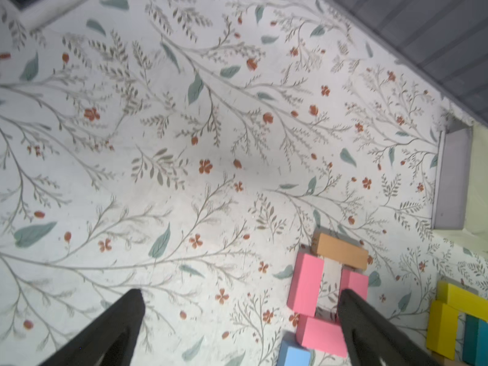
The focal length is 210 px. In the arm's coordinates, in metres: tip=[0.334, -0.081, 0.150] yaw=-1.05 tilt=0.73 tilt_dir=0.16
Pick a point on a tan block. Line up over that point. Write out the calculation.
Tan block: at (328, 247)
Going straight down, the gripper lands at: (202, 257)
Gap right in the image ≈ 0.150 m
Gap up in the image ≈ 0.008 m
Image right, in the arm's axes = (cos(yaw), sin(yaw)) = (cos(-1.05), sin(-1.05)) = (0.498, -0.867)
Image up, in the arm's axes = (-sin(yaw), cos(yaw)) = (0.867, 0.498)
Move = gap right * image right + gap up * image up = 0.150 * (0.498, -0.867) + 0.008 * (0.867, 0.498) = (0.082, -0.126) m
Goal = tip + move = (0.334, -0.081) + (0.082, -0.126) = (0.416, -0.207) m
Distance to move = sqrt(0.082^2 + (-0.126)^2) = 0.150 m
Lined up already (within 0.02 m)? 0.150 >= 0.02, so no
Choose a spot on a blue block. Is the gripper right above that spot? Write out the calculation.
Blue block: at (479, 329)
Going straight down, the gripper lands at: (202, 257)
Gap right in the image ≈ 0.393 m
Gap up in the image ≈ -0.104 m
Image right, in the arm's axes = (cos(yaw), sin(yaw)) = (cos(-1.05), sin(-1.05)) = (0.498, -0.867)
Image up, in the arm's axes = (-sin(yaw), cos(yaw)) = (0.867, 0.498)
Move = gap right * image right + gap up * image up = 0.393 * (0.498, -0.867) + (-0.104) * (0.867, 0.498) = (0.106, -0.393) m
Goal = tip + move = (0.334, -0.081) + (0.106, -0.393) = (0.440, -0.474) m
Distance to move = sqrt(0.106^2 + (-0.393)^2) = 0.407 m
Lined up (within 0.02 m)? 0.407 >= 0.02, so no
